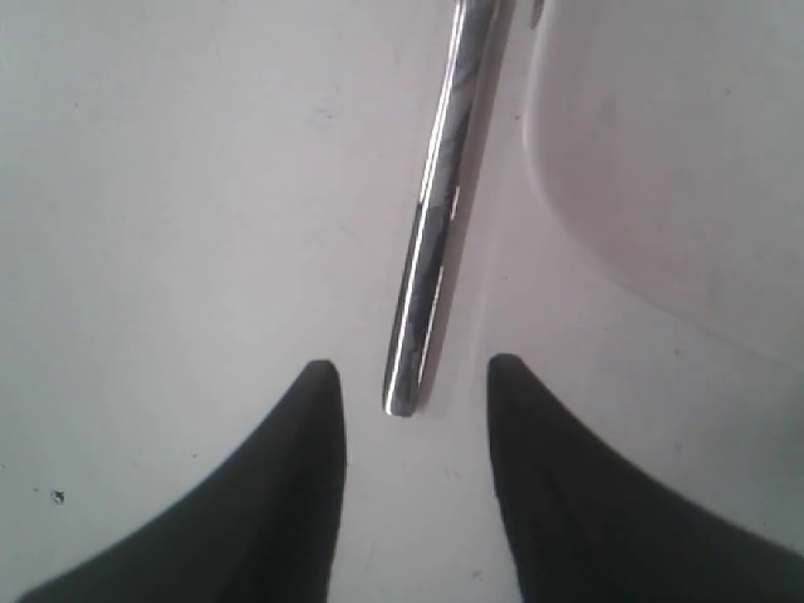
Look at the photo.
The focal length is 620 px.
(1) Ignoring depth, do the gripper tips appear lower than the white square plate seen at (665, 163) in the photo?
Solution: yes
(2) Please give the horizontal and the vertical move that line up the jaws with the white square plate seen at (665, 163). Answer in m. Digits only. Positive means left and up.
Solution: -0.059, +0.048
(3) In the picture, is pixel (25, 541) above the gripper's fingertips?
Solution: no
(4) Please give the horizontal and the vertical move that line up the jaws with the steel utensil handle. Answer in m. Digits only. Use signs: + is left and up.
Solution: -0.008, +0.027
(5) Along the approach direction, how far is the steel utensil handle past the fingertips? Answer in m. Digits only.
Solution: 0.051
